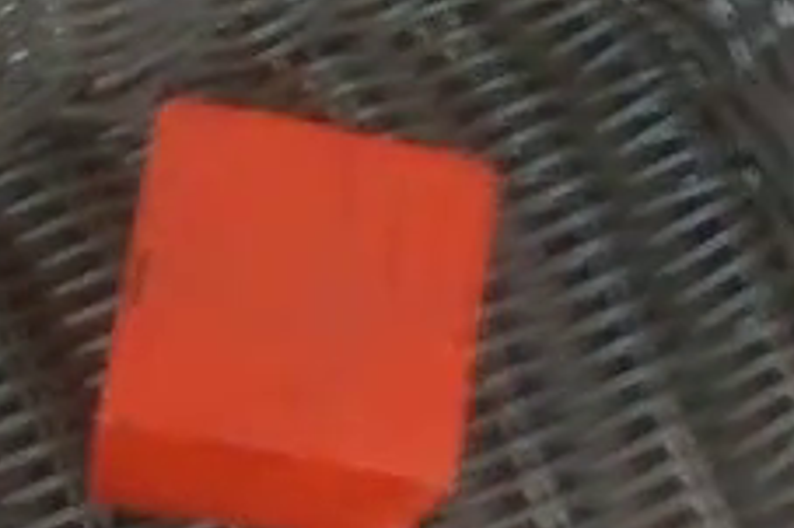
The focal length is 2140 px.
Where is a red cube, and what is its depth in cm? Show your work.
Pixel: (299, 319)
Endpoints: (119, 296), (473, 366)
Size in the image = sqrt((473 - 119)^2 + (366 - 296)^2) = 361 px
Actual size ≈ 4.9 cm
Depth = focal length * actual size / size in the image = 2140 * 4.9 / 361 = 29.0 cm
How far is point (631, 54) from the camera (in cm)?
36.5
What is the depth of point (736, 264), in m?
0.358
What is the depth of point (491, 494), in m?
0.344
